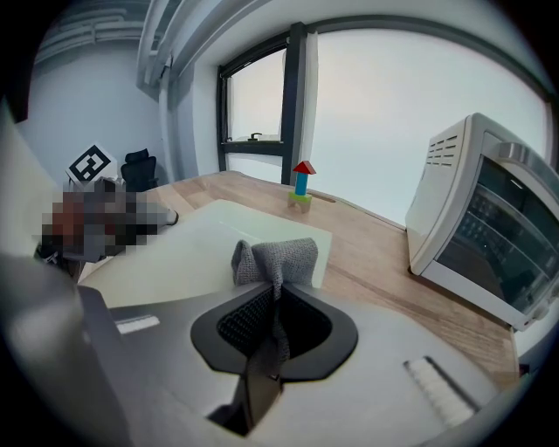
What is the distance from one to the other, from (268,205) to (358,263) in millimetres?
277

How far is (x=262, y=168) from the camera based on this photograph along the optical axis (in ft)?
3.413

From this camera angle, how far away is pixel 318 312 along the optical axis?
0.066 metres

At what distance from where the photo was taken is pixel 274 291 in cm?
9.7

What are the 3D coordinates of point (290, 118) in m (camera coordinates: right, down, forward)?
(0.058, -0.597, 0.666)

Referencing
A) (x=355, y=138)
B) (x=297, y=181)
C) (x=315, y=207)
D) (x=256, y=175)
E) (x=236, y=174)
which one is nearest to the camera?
(x=297, y=181)

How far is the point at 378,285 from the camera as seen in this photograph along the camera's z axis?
6.42 inches

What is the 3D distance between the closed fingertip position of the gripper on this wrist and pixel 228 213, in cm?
15.6

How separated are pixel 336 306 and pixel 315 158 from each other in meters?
0.857

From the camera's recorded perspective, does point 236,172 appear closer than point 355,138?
No

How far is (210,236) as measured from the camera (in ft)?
0.549

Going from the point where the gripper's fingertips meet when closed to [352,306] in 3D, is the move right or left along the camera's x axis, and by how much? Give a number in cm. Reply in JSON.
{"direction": "right", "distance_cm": 5.0}

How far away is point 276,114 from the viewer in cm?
81.4

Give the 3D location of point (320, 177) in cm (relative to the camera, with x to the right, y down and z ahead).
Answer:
(26.0, -26.8, 80.8)

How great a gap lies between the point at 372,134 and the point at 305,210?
591 millimetres

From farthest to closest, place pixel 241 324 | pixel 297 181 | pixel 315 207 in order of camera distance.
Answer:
pixel 315 207 → pixel 297 181 → pixel 241 324

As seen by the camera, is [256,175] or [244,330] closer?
[244,330]

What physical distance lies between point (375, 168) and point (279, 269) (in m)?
0.753

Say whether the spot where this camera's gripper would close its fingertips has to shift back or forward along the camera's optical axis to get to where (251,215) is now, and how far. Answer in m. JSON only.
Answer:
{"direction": "forward", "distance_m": 0.114}

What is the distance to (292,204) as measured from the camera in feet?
1.232

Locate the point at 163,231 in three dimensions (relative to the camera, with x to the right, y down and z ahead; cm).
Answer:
(-17.9, 1.9, 16.3)

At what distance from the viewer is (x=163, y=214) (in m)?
0.151

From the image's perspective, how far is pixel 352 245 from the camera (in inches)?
9.70

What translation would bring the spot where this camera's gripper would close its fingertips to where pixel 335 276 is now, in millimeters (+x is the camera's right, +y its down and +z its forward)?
(91, 34, 77)

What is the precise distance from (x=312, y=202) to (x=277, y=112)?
818 mm

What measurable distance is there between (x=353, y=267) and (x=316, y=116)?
843 millimetres

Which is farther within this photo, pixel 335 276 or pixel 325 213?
pixel 325 213
